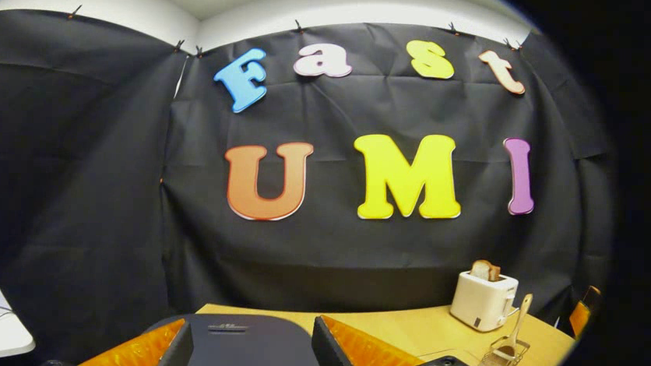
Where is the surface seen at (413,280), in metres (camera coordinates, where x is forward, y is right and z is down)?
(0.695, 0.296, 0.326)

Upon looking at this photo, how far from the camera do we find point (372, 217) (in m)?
0.74

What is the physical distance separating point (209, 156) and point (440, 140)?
0.84 m

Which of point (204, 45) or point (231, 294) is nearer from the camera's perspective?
point (231, 294)

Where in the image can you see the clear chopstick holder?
(503, 360)

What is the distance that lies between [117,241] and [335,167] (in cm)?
82.3

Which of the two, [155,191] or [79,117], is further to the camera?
[155,191]

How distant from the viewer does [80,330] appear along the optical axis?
14.55 inches

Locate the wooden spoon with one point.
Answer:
(519,317)

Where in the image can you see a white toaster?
(484, 298)

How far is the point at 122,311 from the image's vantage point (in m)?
0.56

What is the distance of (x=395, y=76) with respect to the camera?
0.82 m

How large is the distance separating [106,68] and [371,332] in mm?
1358

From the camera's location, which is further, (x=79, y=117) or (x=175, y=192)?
(x=175, y=192)

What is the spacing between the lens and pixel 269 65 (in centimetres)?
94.4

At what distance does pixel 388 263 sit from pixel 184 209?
2.505ft

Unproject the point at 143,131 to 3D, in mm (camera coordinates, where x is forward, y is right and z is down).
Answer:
(794, -709, -272)

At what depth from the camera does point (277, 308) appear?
0.72 metres

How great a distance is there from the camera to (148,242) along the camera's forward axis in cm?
75.4

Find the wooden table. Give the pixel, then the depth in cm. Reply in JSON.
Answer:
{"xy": [422, 326], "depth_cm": 55.7}

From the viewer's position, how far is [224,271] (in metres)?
0.76
